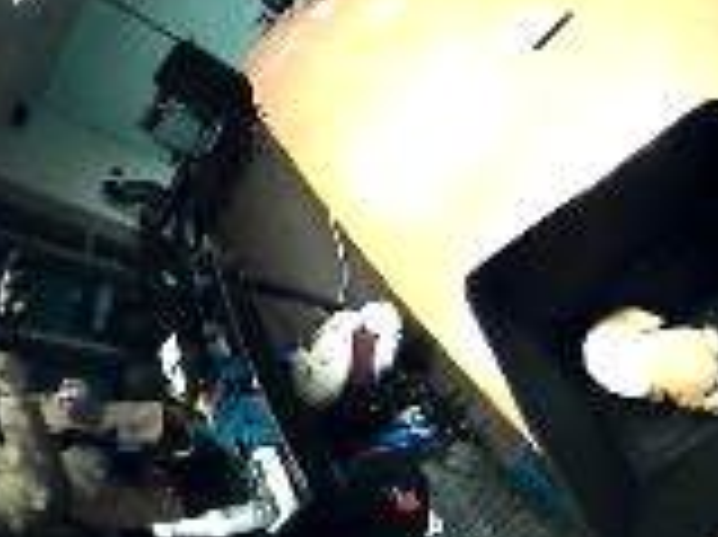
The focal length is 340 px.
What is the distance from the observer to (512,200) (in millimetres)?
589

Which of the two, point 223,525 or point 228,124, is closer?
point 223,525

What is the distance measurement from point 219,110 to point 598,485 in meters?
5.027

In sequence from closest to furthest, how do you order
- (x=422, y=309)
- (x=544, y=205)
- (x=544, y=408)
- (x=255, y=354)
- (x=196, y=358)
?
1. (x=544, y=408)
2. (x=544, y=205)
3. (x=422, y=309)
4. (x=255, y=354)
5. (x=196, y=358)

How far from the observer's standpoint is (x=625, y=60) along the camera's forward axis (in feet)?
1.604

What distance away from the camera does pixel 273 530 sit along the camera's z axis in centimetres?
67.7

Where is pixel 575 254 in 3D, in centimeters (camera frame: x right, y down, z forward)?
(20.1, -1.6, 27.6)

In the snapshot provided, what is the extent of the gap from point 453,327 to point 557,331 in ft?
0.812

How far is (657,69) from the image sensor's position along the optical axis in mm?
435

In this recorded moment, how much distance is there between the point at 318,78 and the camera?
1425 millimetres

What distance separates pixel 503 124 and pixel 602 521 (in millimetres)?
723

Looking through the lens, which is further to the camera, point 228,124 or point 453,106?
point 228,124

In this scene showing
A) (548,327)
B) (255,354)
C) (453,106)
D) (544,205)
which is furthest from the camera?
(255,354)

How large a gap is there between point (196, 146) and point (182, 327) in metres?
4.036

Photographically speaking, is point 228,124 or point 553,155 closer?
point 553,155

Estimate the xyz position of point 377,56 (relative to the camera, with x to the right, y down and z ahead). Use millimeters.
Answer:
(22, -763, 1139)

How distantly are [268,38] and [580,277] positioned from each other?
314.6cm

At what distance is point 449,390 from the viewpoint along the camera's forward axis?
141.2 cm

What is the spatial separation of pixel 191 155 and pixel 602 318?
5.019 meters

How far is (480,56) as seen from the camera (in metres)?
0.778

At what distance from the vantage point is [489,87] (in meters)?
0.719

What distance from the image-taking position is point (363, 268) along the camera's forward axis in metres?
2.125

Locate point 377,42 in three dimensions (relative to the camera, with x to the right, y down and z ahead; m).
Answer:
(0.018, -0.859, 1.189)
